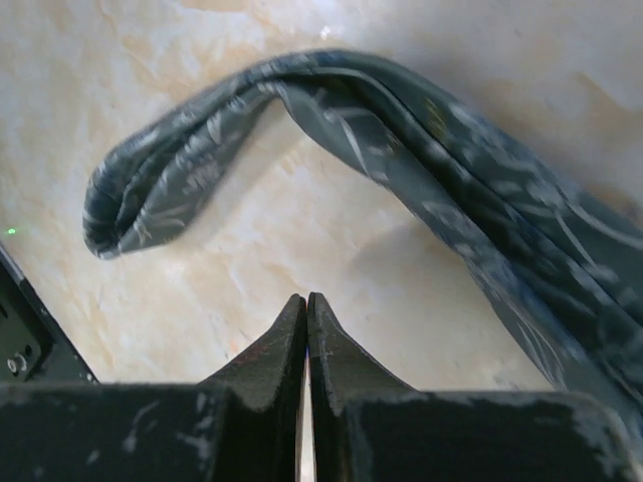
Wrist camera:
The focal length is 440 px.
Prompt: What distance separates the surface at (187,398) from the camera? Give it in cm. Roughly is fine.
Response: 3

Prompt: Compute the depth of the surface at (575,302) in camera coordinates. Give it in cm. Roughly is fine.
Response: 12

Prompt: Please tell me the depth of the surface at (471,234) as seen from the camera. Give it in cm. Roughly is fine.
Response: 12

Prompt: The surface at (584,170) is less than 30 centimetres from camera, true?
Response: yep

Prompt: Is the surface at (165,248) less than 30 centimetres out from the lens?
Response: yep

